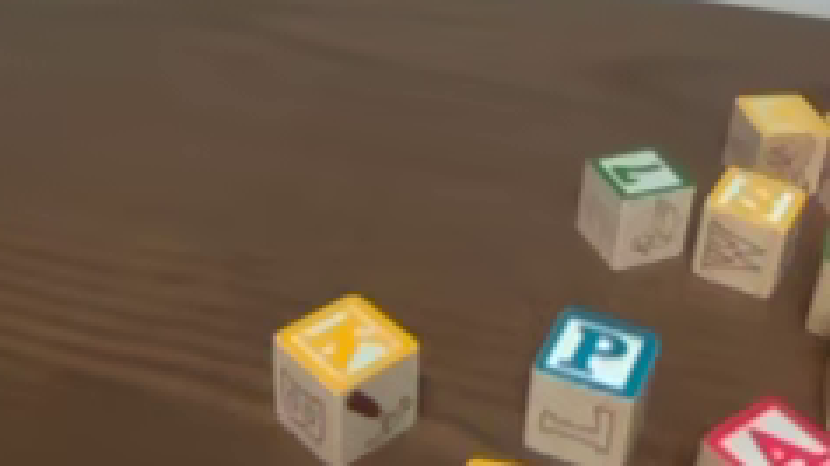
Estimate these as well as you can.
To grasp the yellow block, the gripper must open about 5cm.
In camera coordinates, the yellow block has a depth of 30cm.
